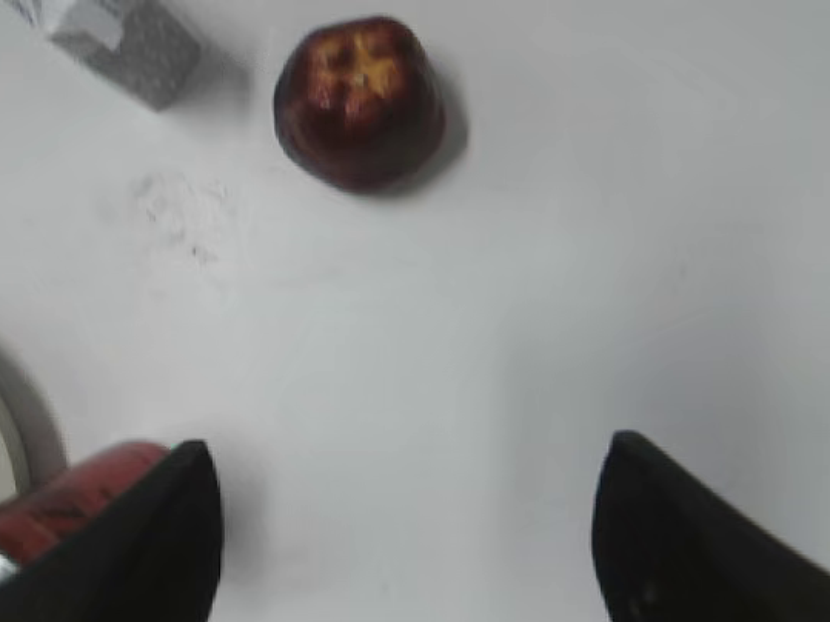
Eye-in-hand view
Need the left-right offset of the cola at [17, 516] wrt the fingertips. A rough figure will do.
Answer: It comes to 0.13 m to the left.
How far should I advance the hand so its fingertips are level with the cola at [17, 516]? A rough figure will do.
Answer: 0.11 m or so.
